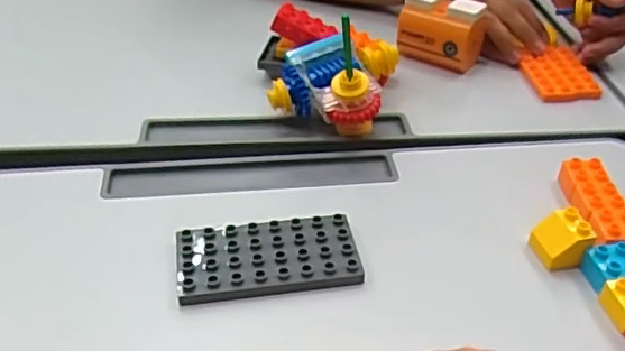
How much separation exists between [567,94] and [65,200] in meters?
0.47

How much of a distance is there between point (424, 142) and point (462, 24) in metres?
0.14

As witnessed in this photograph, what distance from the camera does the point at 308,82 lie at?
1.938 ft

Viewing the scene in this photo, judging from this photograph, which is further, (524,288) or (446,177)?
(446,177)

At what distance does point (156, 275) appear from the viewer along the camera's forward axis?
0.46 m

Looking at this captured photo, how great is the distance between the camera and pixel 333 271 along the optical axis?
455 mm

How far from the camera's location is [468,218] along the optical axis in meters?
0.52

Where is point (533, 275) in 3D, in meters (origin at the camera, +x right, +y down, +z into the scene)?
(0.158, 0.072, 0.469)

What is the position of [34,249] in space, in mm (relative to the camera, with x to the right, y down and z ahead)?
(-200, 53, 475)

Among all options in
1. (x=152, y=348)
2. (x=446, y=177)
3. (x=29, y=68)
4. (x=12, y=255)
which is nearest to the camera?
(x=152, y=348)

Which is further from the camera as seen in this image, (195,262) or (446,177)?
(446,177)

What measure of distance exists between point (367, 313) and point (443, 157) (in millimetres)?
195

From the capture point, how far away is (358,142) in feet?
1.93

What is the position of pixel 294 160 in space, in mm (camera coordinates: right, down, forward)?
(-16, -13, 577)

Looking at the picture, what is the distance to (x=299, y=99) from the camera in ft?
1.92

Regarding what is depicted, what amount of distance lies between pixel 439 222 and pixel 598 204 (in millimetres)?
123

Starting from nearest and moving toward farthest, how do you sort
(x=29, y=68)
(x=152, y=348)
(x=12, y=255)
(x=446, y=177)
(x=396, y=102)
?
1. (x=152, y=348)
2. (x=12, y=255)
3. (x=446, y=177)
4. (x=396, y=102)
5. (x=29, y=68)

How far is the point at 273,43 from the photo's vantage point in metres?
0.67

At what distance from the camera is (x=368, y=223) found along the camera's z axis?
499mm

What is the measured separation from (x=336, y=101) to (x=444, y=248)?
166 mm

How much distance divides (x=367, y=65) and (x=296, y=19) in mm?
92

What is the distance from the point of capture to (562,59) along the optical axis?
691mm

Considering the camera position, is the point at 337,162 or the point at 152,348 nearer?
the point at 152,348
